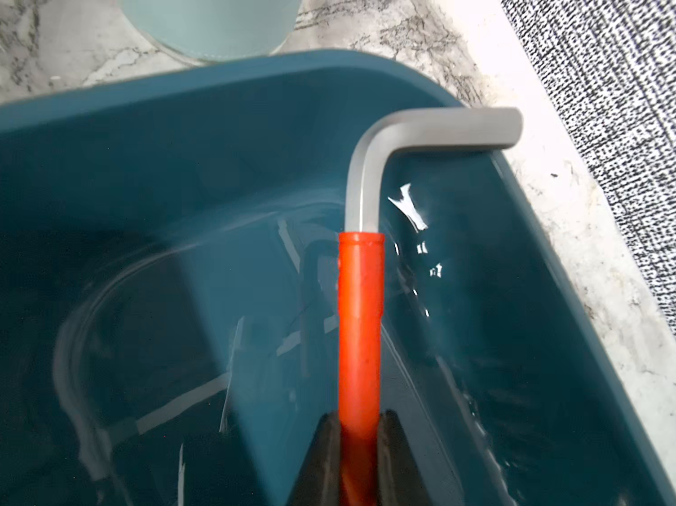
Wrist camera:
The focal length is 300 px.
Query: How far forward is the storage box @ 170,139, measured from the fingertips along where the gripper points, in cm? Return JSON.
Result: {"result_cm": 2}
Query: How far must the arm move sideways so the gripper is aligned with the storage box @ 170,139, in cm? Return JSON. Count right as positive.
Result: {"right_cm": -5}
